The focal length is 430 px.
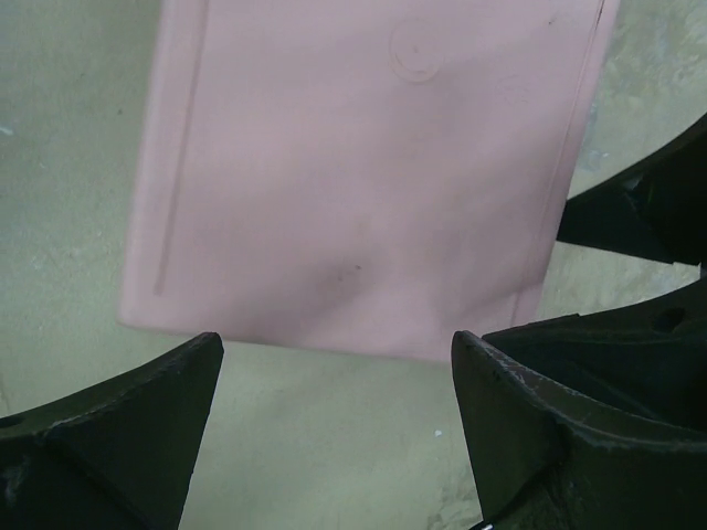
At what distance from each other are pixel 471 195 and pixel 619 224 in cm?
8.1

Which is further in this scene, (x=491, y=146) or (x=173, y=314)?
(x=491, y=146)

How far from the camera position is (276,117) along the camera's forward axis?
0.166 metres

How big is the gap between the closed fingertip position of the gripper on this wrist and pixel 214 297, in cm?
5.6

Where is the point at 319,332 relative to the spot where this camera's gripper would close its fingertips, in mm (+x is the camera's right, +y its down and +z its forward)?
(-9, 3, 39)

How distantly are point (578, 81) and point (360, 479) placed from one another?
11.02 inches

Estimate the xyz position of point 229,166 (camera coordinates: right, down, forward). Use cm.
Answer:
(-5.0, -3.9, 16.4)

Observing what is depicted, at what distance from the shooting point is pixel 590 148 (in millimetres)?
309

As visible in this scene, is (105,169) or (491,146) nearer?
(491,146)

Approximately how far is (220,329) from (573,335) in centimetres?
13.4

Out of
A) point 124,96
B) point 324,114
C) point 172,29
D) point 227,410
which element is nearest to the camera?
point 172,29

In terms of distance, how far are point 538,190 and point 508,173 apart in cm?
1.8

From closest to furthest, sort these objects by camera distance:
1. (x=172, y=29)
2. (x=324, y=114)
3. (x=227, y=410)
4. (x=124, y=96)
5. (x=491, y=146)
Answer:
(x=172, y=29)
(x=324, y=114)
(x=491, y=146)
(x=124, y=96)
(x=227, y=410)

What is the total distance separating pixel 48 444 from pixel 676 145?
23.2 centimetres

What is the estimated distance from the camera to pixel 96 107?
0.217 metres

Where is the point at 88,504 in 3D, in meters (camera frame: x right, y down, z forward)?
(-0.047, 0.041, 0.074)

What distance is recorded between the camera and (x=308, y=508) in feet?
0.978

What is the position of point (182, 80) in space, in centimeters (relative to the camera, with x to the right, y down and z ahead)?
(-6.4, -6.8, 15.4)

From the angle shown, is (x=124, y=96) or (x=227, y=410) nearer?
(x=124, y=96)

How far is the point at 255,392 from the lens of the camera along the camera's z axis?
0.889ft

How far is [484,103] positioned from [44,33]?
21.2cm

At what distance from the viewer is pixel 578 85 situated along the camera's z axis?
0.194m

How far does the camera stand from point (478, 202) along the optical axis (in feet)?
0.644

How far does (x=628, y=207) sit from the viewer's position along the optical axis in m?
0.204

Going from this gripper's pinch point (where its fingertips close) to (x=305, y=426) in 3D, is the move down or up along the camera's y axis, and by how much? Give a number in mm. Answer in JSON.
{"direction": "down", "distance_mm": 80}

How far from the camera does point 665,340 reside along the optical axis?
11.8 cm

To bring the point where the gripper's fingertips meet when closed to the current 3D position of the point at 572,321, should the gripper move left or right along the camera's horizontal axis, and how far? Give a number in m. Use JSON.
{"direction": "right", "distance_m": 0.082}
